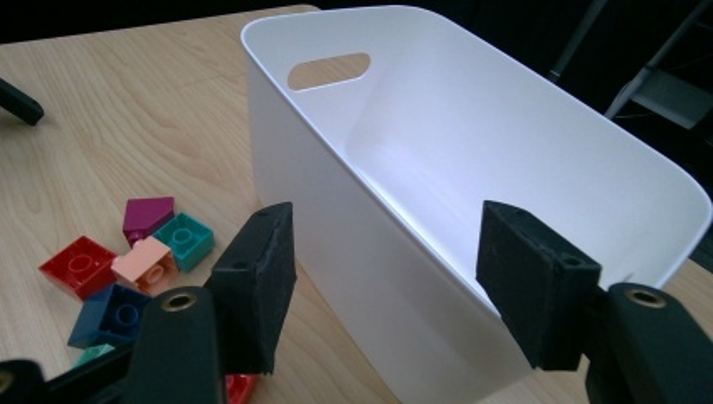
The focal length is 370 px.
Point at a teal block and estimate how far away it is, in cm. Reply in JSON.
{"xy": [184, 233], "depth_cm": 27.2}
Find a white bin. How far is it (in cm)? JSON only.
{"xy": [387, 147], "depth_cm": 35.0}
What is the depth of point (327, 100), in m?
0.316
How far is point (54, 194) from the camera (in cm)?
29.6
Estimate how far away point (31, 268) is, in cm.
25.3
